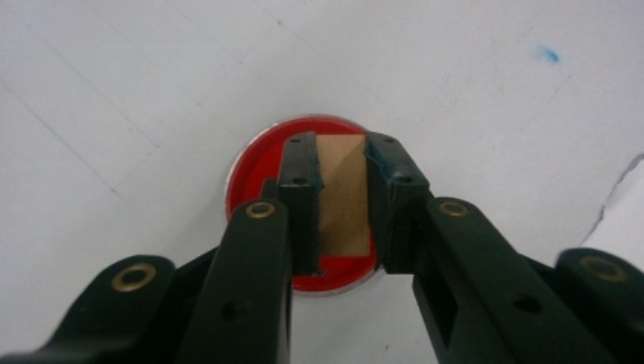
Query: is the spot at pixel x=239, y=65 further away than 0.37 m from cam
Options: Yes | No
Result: No
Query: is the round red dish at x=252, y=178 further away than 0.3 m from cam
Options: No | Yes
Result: No
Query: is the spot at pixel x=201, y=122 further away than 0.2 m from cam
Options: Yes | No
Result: No
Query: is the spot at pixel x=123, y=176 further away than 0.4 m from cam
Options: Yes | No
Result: No
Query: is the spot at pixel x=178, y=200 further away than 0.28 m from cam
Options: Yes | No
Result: No
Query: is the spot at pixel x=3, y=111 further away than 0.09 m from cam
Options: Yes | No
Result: Yes
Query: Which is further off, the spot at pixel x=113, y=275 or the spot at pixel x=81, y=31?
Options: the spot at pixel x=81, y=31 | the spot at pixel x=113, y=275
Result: the spot at pixel x=81, y=31
